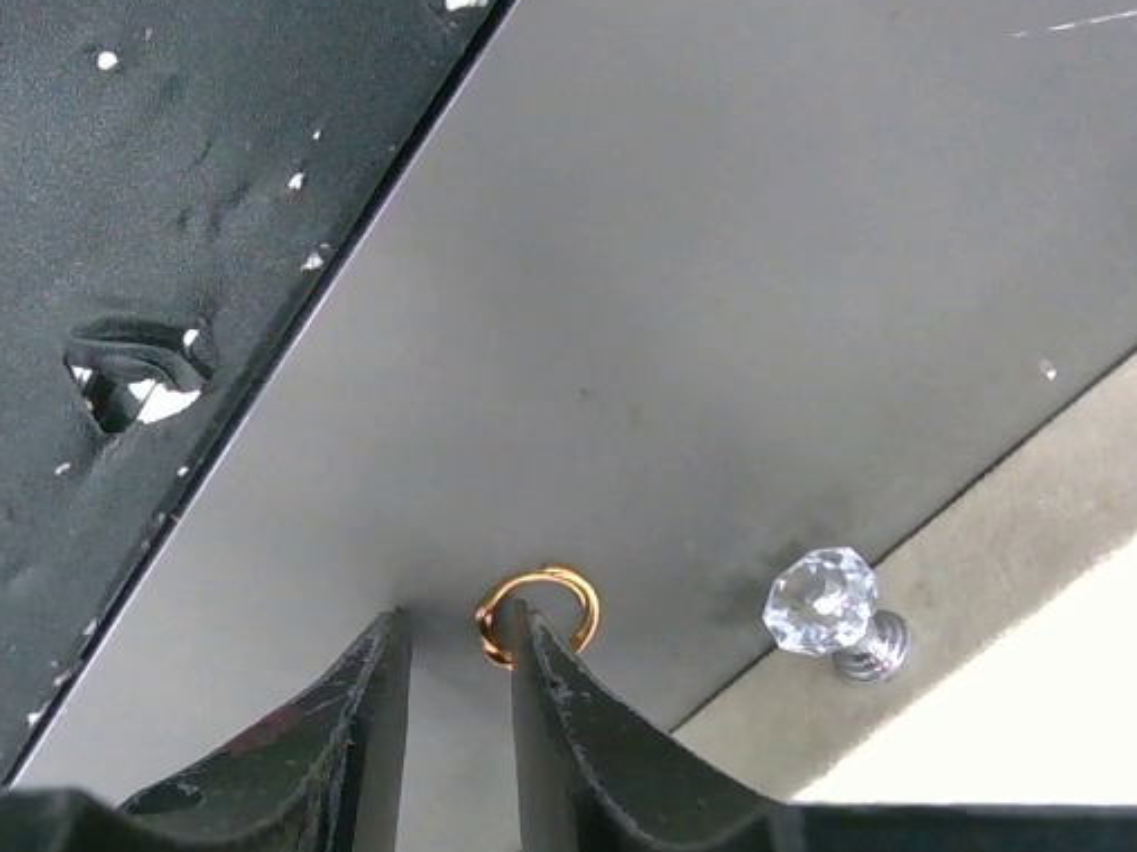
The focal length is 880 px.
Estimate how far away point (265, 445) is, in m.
0.131
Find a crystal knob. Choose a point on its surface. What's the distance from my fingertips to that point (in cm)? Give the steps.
Where the fingertips would meet: pixel (459, 635), depth ≈ 14.9 cm
Crystal knob: pixel (824, 610), depth ≈ 13.6 cm
Forward = object depth - fingertip depth = 13.6 - 14.9 = -1.3 cm
Right of the fingertips ≈ 5.7 cm
Down from the fingertips ≈ -0.5 cm
Total distance = √(forward² + right² + down²) = √((-1.3)² + 5.7² + (-0.5)²) = 5.9 cm
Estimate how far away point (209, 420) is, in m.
0.127
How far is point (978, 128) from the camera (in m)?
0.120
